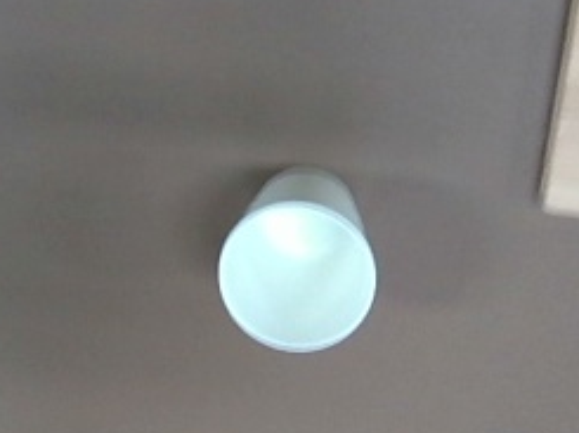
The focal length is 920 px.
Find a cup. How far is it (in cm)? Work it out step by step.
Position in the image: (298, 308)
Endpoints: (221, 288), (364, 238)
Span in pixels = √((364 - 221)² + (288 - 238)²) = 151 px
Physical span ≈ 7.7 cm
Depth = focal length × physical span / span in pixels = 920 × 7.7 / 151 = 46.9 cm
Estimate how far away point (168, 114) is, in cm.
50.4
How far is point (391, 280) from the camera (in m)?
0.524
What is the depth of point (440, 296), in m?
0.525
